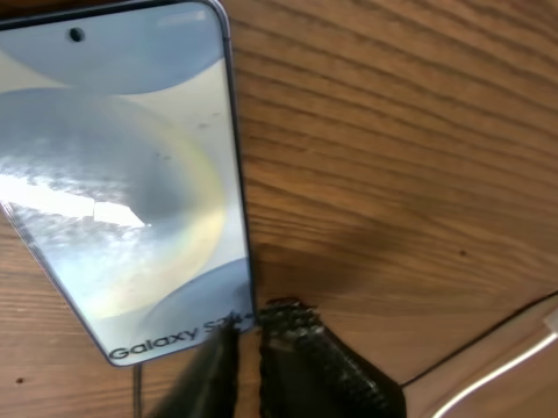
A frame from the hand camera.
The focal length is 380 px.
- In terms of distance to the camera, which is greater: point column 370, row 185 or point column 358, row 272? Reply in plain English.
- The farther one is point column 358, row 272.
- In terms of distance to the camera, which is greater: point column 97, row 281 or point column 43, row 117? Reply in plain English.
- The farther one is point column 97, row 281.
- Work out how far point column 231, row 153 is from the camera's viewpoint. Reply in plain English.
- Looks like 0.126 meters.
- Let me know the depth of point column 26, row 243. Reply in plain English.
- 0.119 meters.
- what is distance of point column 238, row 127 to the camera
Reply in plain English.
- Around 0.131 meters.
